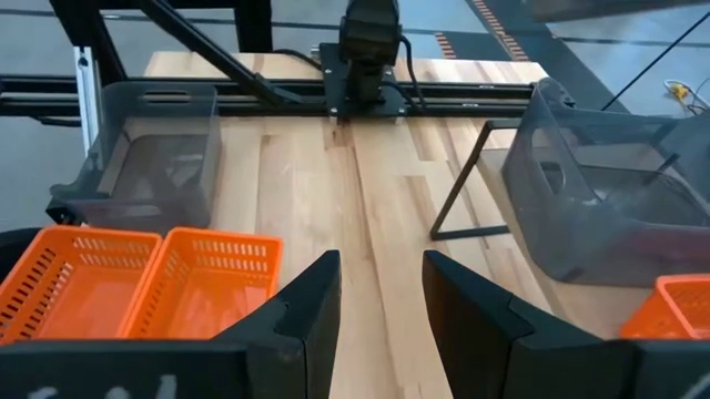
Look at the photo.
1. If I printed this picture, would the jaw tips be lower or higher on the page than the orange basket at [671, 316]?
higher
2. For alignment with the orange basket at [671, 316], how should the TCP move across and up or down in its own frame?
6.3 inches to the right; 2.7 inches down
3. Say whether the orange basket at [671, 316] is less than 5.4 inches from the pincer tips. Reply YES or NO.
NO
